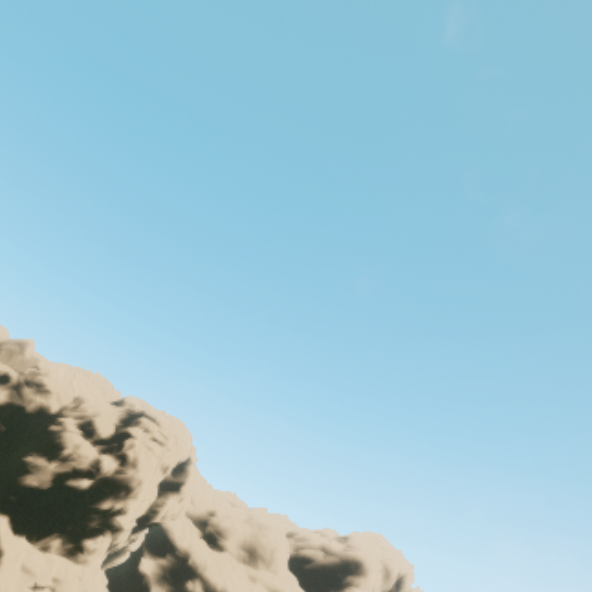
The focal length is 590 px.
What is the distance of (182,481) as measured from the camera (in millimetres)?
60222

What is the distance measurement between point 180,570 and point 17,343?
3392 cm

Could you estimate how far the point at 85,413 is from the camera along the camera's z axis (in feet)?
182

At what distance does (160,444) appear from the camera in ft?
183

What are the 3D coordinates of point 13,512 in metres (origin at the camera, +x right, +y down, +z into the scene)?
(-23.66, 18.38, 44.21)

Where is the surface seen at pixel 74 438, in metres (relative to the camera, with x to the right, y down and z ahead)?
(-20.54, 13.46, 50.36)

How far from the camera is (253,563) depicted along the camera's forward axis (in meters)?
74.6

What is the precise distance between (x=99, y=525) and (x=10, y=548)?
334 inches

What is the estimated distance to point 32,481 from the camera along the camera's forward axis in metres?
46.0

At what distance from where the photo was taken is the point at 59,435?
50.6 meters

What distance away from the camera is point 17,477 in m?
45.8

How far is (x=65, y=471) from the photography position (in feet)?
157

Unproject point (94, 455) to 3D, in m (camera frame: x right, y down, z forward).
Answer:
(-18.58, 14.92, 50.28)

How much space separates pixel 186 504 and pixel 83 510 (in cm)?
1454

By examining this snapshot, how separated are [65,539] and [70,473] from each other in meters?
5.68

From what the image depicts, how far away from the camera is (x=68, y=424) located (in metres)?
52.6
